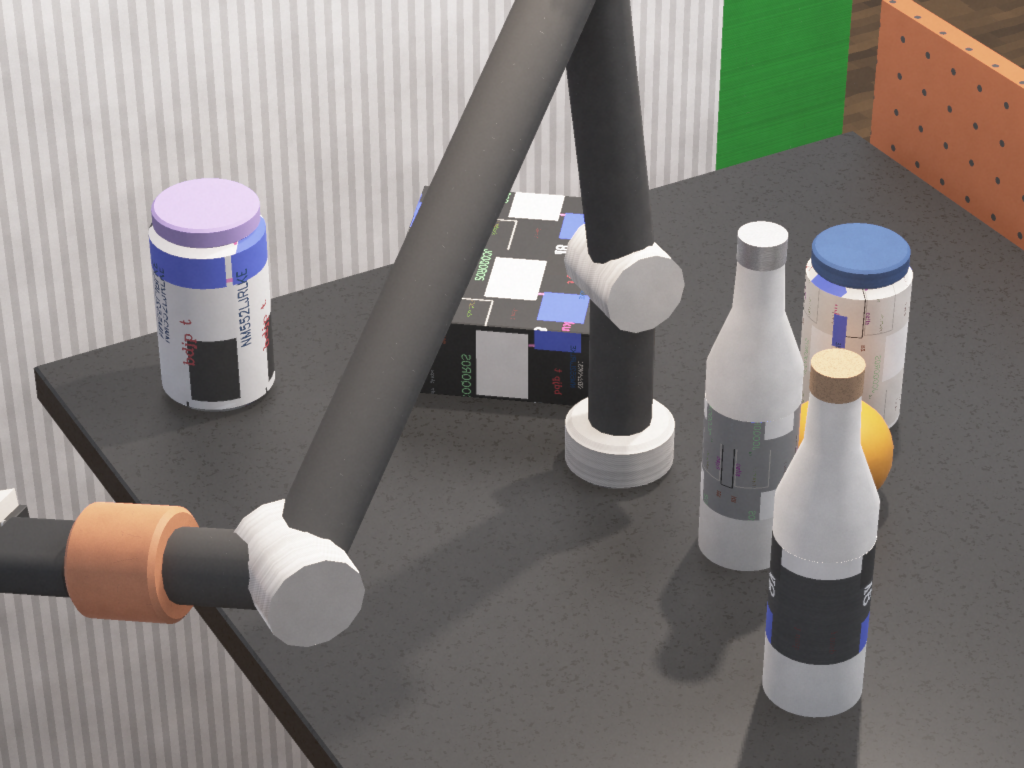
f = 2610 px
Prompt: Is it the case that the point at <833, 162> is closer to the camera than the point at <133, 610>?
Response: no

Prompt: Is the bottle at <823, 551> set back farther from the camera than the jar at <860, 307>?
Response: no

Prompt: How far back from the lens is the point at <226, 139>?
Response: The estimated depth of the point at <226, 139> from the camera is 6.9 feet.

